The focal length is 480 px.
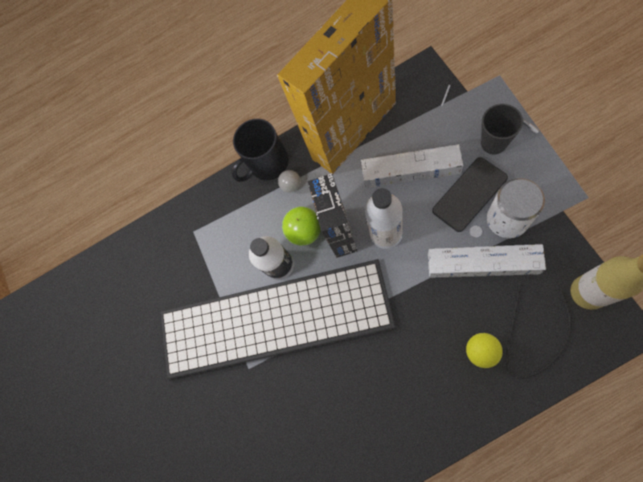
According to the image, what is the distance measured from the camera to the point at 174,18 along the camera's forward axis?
2.337 m

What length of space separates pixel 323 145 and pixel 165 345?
477 millimetres

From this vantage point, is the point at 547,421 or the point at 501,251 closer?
the point at 501,251

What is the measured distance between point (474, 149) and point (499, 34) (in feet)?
4.495

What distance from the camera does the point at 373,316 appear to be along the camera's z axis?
86.4 centimetres

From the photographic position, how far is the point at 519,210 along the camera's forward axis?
0.776 m

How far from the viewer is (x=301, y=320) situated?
0.880m

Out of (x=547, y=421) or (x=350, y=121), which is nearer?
(x=350, y=121)

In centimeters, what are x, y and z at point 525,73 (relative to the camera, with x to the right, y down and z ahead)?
(83.0, -68.2, 196.0)

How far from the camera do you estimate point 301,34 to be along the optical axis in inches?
86.23

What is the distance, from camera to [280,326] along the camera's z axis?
0.883 meters

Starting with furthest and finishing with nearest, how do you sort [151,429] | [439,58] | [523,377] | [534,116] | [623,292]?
1. [534,116]
2. [439,58]
3. [151,429]
4. [523,377]
5. [623,292]

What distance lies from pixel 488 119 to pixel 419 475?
2.084 feet

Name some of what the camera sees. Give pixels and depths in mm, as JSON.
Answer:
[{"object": "bottle", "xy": [271, 258], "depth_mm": 822}, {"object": "ball", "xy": [484, 350], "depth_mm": 778}, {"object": "keyboard", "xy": [276, 319], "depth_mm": 888}]

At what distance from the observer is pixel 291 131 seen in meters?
1.009

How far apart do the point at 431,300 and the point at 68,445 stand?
72.9cm

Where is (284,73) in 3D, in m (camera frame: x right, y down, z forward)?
(-0.055, -0.245, 0.704)

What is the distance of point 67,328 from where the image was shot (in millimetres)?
971
